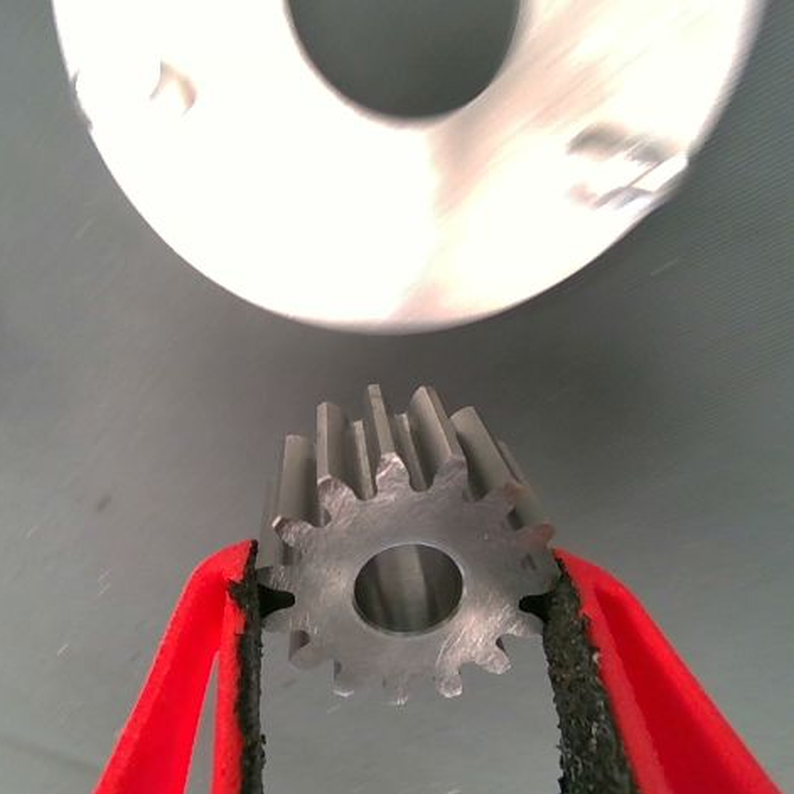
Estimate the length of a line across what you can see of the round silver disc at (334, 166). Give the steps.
Physical size ≈ 12.2 cm
Edge pixels: (107, 166), (686, 166)
Size in the image = 686 − 107 = 579 px
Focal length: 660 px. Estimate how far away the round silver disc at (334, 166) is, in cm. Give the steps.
Depth = focal length × physical size / size in the image = 660 × 12.2 / 579 = 13.9 cm
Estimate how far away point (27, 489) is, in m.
0.175
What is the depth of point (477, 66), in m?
0.135
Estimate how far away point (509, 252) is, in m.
0.143
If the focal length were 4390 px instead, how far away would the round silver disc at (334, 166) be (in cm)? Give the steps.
Depth = focal length × physical size / size in the image = 4390 × 12.2 / 579 = 92.5 cm
